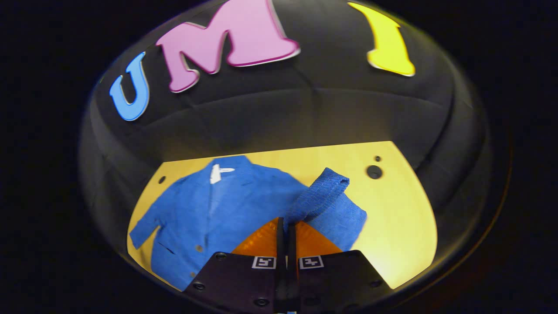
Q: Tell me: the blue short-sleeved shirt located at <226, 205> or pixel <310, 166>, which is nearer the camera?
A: blue short-sleeved shirt located at <226, 205>
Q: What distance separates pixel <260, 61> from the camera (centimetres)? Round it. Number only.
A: 22
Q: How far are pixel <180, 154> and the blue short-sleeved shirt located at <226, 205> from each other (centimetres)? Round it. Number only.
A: 43
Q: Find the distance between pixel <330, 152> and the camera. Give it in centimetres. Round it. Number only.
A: 42
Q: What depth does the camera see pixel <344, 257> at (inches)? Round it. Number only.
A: 2
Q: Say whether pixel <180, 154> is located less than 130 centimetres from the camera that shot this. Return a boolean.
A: true
